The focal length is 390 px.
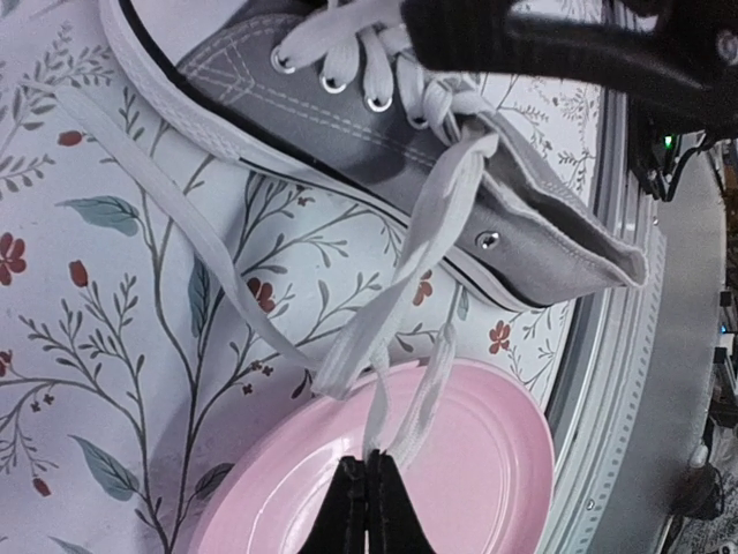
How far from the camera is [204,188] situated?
134mm

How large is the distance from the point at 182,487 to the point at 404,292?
0.369 ft

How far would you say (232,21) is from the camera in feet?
0.315

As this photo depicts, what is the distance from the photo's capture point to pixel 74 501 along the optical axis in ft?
0.333

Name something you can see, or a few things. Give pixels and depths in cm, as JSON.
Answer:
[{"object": "eyelets", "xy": [336, 88], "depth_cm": 11.0}]

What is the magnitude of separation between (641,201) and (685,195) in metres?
0.198

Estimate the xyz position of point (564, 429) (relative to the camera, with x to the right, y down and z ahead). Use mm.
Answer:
(137, 109, 233)

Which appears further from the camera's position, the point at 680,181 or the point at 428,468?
the point at 680,181

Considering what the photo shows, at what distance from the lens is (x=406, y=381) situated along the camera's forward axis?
140mm

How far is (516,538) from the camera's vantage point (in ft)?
0.626

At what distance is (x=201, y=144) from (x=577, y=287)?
0.163 m

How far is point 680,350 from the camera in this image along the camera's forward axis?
0.376m

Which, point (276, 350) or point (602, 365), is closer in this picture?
point (276, 350)

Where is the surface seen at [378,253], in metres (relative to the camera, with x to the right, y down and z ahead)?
(0.006, -0.008, 0.169)

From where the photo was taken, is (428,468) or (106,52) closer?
(106,52)

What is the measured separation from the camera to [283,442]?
0.392 feet

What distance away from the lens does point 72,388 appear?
107 mm

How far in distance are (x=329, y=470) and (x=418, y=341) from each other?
2.74 inches
